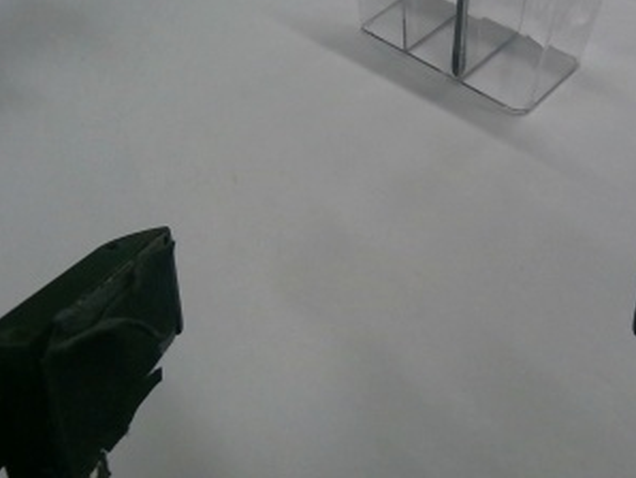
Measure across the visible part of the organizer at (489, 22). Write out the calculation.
Physical size: about 11.9 cm
Edge pixels: (378, 39), (587, 39)
Size in the image = 587 - 378 = 209 px
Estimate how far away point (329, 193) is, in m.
0.233
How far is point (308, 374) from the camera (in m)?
0.184
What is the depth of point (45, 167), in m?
0.263
